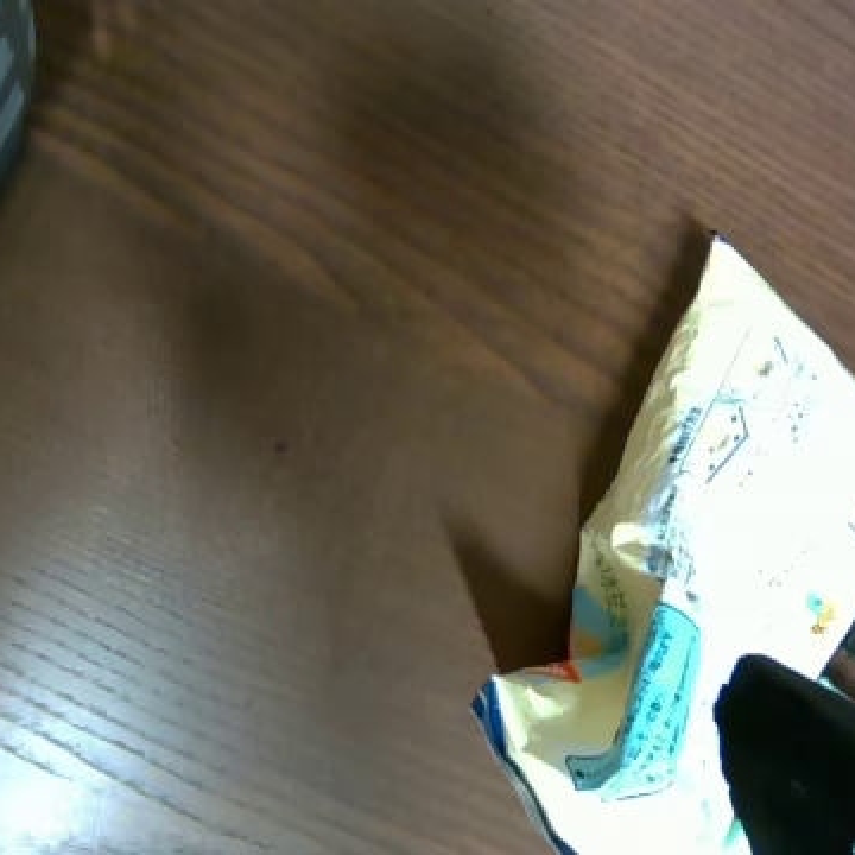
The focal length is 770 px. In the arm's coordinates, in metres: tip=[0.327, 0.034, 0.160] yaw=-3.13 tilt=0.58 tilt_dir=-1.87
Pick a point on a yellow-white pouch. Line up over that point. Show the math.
Yellow-white pouch: at (775, 490)
Spot straight below the gripper: (239, 571)
Offset right in the image ≈ 0.168 m
Offset up in the image ≈ 0.028 m
Image right, in the arm's axes = (cos(yaw), sin(yaw)) = (cos(-3.13), sin(-3.13)) = (-1.000, -0.012)
Image up, in the arm's axes = (-sin(yaw), cos(yaw)) = (0.012, -1.000)
Move = offset right × image right + offset up × image up = 0.168 × (-1.000, -0.012) + 0.028 × (0.012, -1.000) = (-0.168, -0.030) m
New position = tip + move = (0.327, 0.034) + (-0.168, -0.030) = (0.159, 0.004) m
Length of the move = √((-0.168)² + (-0.030)²) = 0.171 m
Already lined up (within 0.02 m)? 0.171 ≥ 0.02, so no
